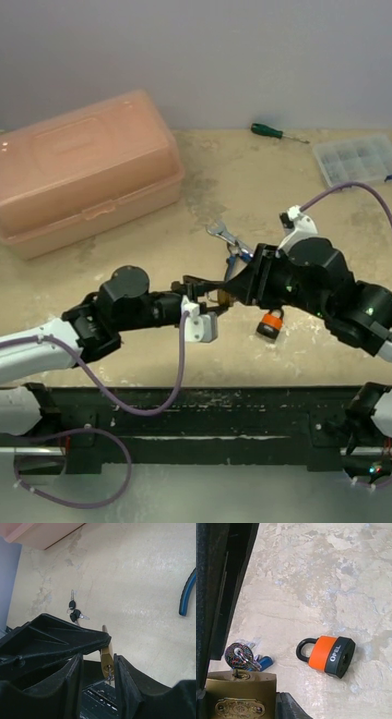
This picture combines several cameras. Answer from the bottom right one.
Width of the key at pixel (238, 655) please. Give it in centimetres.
1.5 centimetres
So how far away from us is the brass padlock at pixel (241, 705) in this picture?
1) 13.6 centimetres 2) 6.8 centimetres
1)
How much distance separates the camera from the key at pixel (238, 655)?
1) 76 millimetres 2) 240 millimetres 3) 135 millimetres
3)
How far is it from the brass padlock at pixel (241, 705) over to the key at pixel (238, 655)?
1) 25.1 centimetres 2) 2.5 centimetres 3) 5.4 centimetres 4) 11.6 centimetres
2)
